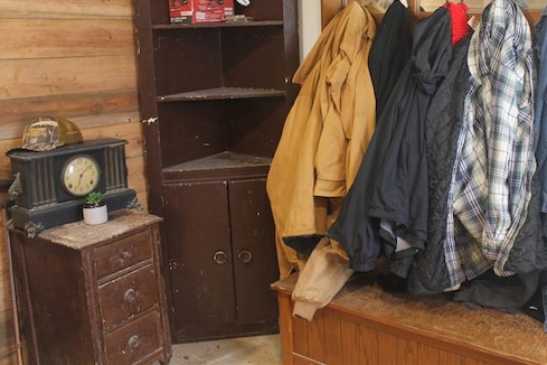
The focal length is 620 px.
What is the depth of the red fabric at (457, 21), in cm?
208.8
